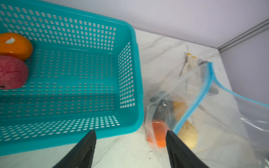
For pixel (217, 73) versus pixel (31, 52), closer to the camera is pixel (31, 52).
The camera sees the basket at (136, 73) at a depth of 227 mm.
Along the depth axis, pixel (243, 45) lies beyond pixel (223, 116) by 94 mm.
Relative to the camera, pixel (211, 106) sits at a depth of 438 mm.
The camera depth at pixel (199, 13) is 397 mm.
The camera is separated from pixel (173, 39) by 475 mm.
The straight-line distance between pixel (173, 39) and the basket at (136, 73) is 364 mm.
